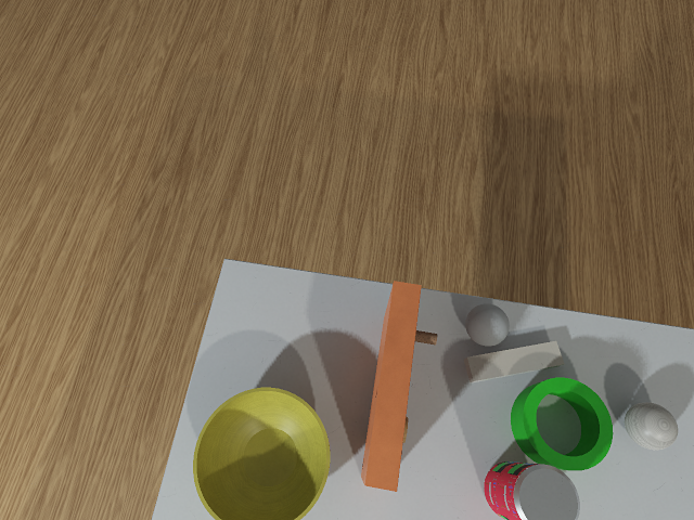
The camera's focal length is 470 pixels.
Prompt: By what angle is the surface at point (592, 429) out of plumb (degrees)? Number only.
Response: 0

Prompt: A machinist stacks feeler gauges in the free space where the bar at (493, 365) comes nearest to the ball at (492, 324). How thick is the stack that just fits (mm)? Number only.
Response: 9

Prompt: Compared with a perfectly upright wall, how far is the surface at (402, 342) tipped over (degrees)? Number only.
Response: 90

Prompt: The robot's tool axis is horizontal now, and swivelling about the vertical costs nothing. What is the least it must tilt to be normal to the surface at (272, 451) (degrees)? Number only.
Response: 90

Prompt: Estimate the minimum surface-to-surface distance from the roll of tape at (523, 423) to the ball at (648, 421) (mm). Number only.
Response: 30

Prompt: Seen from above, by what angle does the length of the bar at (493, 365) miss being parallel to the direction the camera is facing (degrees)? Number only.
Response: 80

